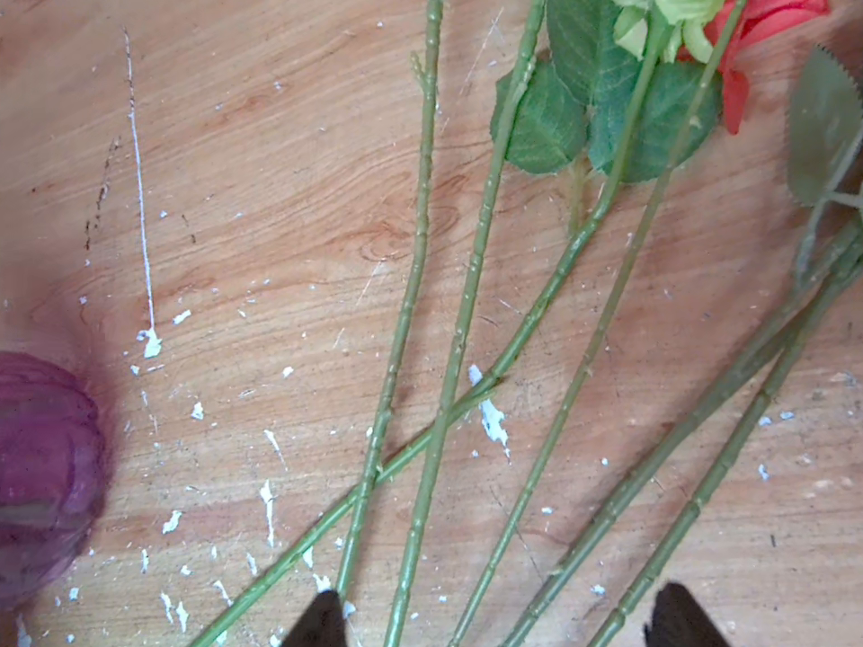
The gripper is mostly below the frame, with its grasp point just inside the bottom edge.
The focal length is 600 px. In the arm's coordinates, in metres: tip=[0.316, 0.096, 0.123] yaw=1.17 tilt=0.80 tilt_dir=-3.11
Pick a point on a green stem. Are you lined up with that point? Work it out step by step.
Green stem: pixel (698, 500)
Where the gripper would land if it went straight down: (631, 520)
Error right in the picture ~ 0.022 m
Error up in the picture ~ 0.008 m
Picture right, in the arm's axes = (cos(yaw), sin(yaw)) = (cos(1.17), sin(1.17)) = (0.390, 0.921)
Picture up, in the arm's axes = (-sin(yaw), cos(yaw)) = (-0.921, 0.390)
Move = error right * picture right + error up * picture up = 0.022 * (0.390, 0.921) + 0.008 * (-0.921, 0.390) = (0.001, 0.023) m
Target = tip + move = (0.316, 0.096) + (0.001, 0.023) = (0.317, 0.119) m
Distance to move = sqrt(0.001**2 + 0.023**2) = 0.023 m
Lined up (within 0.02 m)? 0.023 >= 0.02, so no
